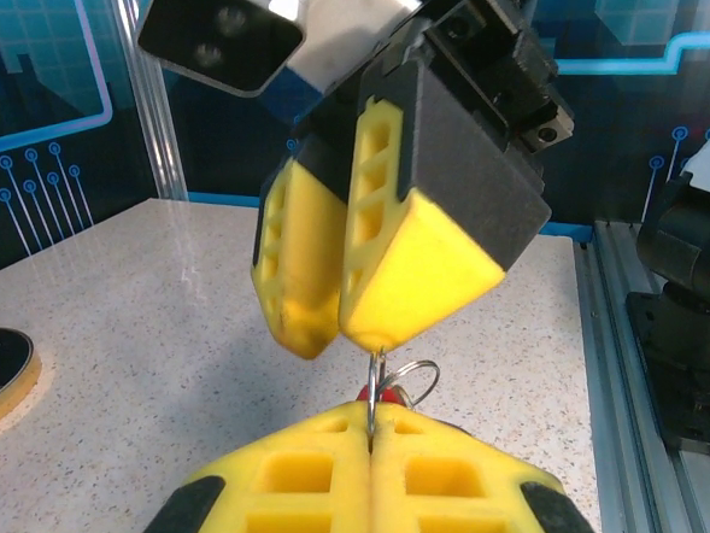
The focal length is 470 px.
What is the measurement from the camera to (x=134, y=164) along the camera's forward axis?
0.818m

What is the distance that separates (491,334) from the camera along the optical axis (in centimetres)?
44.0

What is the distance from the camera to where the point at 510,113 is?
14.1 centimetres

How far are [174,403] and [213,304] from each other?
0.148m

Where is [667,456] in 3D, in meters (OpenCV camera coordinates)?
(0.211, 0.128, 0.311)

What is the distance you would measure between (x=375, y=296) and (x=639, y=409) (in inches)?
13.17

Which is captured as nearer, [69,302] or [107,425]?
[107,425]

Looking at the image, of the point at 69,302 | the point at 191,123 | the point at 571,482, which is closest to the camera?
the point at 571,482

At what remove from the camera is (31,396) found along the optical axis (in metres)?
0.401

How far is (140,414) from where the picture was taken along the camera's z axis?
37.5cm

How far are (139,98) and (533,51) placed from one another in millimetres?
819

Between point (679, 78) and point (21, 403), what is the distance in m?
0.770

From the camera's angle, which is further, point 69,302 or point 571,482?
point 69,302

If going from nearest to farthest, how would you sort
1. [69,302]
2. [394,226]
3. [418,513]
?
[418,513], [394,226], [69,302]

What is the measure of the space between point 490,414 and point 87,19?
2.564 feet

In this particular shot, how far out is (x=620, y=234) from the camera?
61.5 cm

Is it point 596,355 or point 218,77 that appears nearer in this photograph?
point 218,77

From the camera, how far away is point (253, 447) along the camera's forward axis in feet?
0.243

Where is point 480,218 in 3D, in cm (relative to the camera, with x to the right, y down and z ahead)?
(3.0, -1.1, 11.2)

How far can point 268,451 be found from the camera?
0.238 feet

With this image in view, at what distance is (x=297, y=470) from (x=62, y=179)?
2.527ft

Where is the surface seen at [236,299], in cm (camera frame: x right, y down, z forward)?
(-13.0, 3.7, 52.2)

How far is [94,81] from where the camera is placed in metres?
0.726
